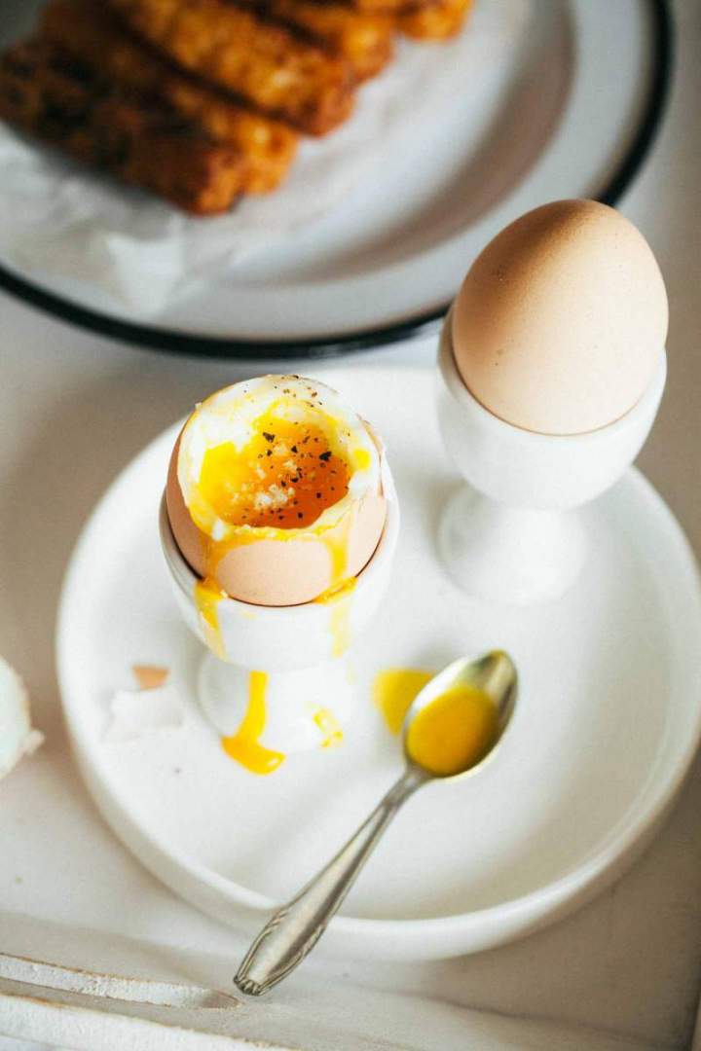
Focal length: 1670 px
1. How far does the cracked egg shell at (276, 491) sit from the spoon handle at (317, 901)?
8.5 centimeters.
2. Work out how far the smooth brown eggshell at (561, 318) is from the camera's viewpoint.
33.1 centimeters.
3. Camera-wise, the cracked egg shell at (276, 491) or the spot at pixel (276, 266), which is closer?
The cracked egg shell at (276, 491).
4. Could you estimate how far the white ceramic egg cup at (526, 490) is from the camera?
35.9 centimeters.
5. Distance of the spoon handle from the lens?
34.0 centimeters.
